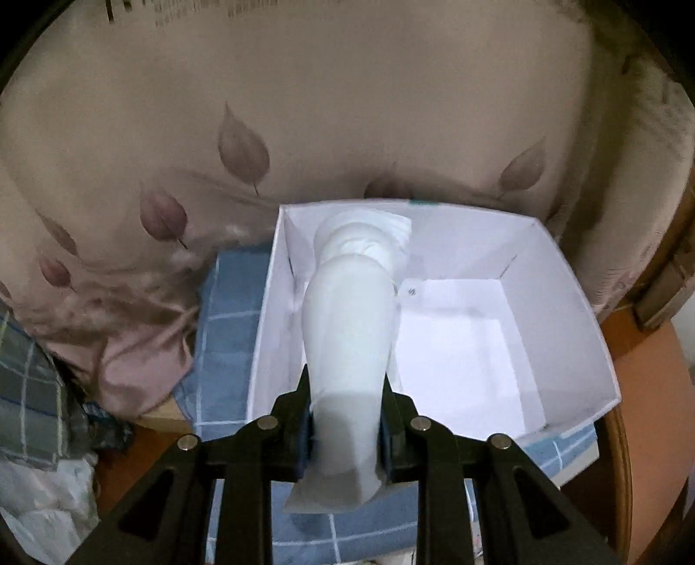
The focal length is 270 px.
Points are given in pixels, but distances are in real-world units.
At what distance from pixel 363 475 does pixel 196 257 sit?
0.365 m

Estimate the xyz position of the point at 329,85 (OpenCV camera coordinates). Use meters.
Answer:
(-0.010, -0.160, 0.154)

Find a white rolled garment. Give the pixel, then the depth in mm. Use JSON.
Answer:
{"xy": [348, 343], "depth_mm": 92}

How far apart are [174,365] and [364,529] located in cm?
44.2

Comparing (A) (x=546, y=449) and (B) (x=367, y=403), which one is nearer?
(B) (x=367, y=403)

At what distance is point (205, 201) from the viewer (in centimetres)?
26.8

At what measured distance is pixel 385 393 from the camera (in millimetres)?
95

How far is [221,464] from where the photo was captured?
6.3 centimetres

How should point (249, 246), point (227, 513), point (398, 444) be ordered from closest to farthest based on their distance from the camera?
point (227, 513)
point (398, 444)
point (249, 246)

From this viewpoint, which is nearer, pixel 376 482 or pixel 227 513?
pixel 227 513

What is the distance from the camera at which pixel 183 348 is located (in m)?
0.445

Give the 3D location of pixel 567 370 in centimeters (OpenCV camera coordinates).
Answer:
(21.6, 6.9, 18.3)

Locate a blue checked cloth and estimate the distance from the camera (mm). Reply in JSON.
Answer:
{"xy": [226, 330], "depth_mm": 277}

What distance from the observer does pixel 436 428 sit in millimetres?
73

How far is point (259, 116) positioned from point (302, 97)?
40 millimetres

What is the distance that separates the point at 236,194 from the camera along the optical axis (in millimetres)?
263

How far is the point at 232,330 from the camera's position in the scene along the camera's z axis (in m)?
0.277

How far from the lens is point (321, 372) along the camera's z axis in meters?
0.092

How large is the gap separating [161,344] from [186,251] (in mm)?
222

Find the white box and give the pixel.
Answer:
[578,330]
